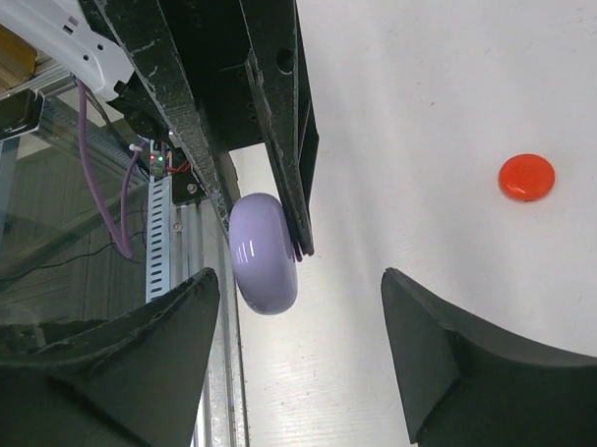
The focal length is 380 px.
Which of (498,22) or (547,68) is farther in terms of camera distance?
(498,22)

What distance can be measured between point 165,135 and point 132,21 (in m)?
0.363

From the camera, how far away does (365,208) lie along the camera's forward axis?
433mm

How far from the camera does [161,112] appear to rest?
0.509ft

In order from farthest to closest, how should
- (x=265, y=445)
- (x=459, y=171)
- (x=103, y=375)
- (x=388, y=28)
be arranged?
(x=388, y=28), (x=459, y=171), (x=265, y=445), (x=103, y=375)

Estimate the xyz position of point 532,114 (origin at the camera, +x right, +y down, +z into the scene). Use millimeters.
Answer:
(252, -117, 406)

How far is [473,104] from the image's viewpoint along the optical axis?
0.433m

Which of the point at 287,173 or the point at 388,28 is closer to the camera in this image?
the point at 287,173

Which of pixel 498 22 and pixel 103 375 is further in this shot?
pixel 498 22

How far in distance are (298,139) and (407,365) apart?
4.09 inches

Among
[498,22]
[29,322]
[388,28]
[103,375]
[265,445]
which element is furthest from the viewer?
[29,322]

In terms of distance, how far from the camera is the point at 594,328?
1.060ft

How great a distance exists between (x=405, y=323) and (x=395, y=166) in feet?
1.140

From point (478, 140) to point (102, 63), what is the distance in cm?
40.4

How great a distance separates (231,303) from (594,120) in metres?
0.435

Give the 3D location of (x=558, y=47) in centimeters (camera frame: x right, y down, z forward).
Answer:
(29.0, -19.7, 42.3)

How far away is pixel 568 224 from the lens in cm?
35.8

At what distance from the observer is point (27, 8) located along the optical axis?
1.136 ft

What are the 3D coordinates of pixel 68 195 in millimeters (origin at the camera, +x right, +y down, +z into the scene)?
(-378, -47, 631)

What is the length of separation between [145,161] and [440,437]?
589 millimetres

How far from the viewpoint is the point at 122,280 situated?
1.730ft

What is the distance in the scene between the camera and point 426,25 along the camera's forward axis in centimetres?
49.5

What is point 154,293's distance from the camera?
49.5cm
